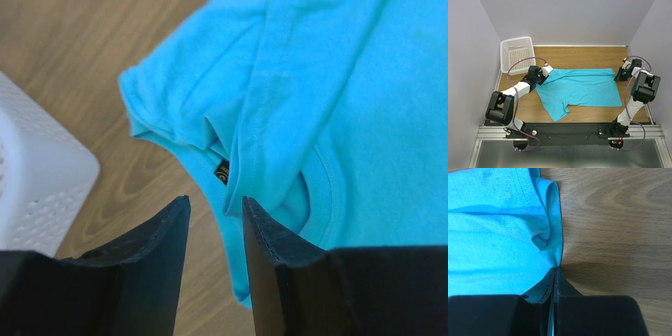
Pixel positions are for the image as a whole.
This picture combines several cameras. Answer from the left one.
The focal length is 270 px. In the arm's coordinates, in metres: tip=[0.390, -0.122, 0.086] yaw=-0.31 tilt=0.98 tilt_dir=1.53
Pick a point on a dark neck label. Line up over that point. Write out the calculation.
Dark neck label: pixel (222, 171)
Going straight down, the gripper lands at: (237, 197)
Offset right in the image ≈ -0.017 m
Offset up in the image ≈ 0.019 m
Image right, in the arm's axes = (cos(yaw), sin(yaw)) = (cos(-0.31), sin(-0.31)) = (0.952, -0.305)
Image up, in the arm's axes = (-sin(yaw), cos(yaw)) = (0.305, 0.952)
Move = offset right · image right + offset up · image up = -0.017 · (0.952, -0.305) + 0.019 · (0.305, 0.952) = (-0.010, 0.023) m
Goal = tip + move = (0.390, -0.122) + (-0.010, 0.023) = (0.380, -0.099) m
Length of the move = √((-0.010)² + 0.023²) = 0.025 m
Lined up to begin with (within 0.02 m)? 0.025 ≥ 0.02, so no
